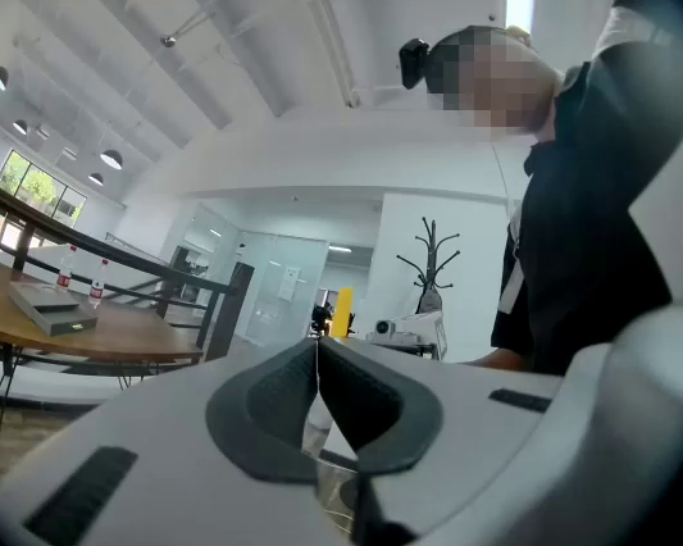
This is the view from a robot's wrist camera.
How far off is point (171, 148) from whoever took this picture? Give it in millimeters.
About 2854 mm.
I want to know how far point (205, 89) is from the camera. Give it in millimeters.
About 1760 mm.
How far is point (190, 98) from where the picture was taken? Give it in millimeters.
About 1747 mm.
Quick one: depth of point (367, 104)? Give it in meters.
About 1.706 m.
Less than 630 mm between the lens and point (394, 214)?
Nope.
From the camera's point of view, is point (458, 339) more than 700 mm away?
Yep.
